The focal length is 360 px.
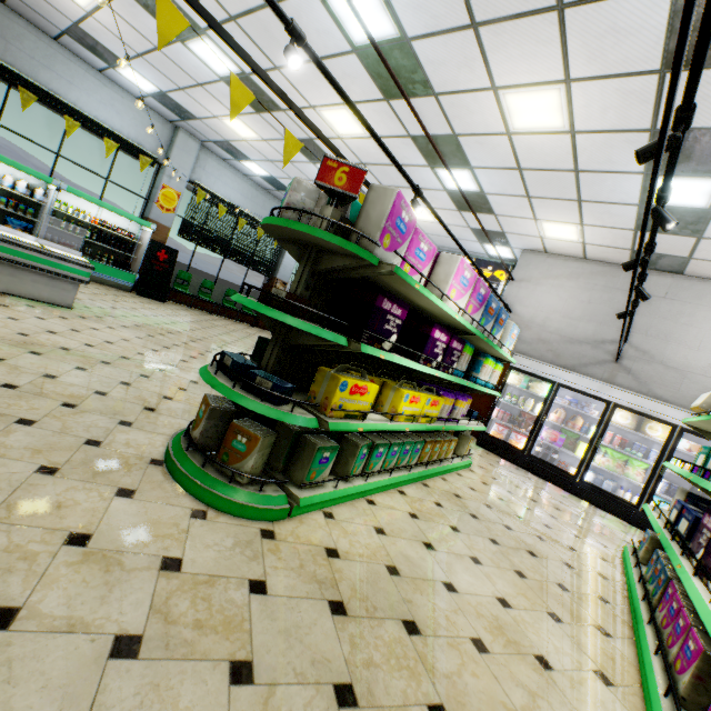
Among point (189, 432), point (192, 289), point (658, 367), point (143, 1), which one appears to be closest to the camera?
point (189, 432)

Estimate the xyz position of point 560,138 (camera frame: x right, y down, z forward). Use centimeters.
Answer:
(290, -307, 502)

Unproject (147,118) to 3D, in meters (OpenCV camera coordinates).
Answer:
(-5.80, -6.61, 9.91)

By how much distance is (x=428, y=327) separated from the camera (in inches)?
133

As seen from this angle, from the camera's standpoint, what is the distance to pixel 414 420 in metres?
3.73

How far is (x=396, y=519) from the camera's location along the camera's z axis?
10.3 ft

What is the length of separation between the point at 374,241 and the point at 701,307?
829 centimetres

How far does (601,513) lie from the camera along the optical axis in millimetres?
6449

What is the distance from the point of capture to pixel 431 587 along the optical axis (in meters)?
2.40

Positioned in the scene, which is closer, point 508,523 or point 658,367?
point 508,523

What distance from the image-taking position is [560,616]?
8.77ft

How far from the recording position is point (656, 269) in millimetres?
7574

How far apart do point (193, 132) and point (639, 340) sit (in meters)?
12.7

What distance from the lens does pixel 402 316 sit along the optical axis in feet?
9.36

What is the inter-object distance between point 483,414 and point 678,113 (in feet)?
25.4

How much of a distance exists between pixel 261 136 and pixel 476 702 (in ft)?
34.3

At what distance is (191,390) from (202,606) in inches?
121

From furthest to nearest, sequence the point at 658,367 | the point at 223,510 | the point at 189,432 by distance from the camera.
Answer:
the point at 658,367, the point at 189,432, the point at 223,510

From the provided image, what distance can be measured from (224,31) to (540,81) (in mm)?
3795

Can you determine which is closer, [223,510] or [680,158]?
[223,510]

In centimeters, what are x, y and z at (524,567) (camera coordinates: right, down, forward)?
(154, 192, 322)

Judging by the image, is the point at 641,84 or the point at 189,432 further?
the point at 641,84

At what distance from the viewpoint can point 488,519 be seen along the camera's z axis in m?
4.01
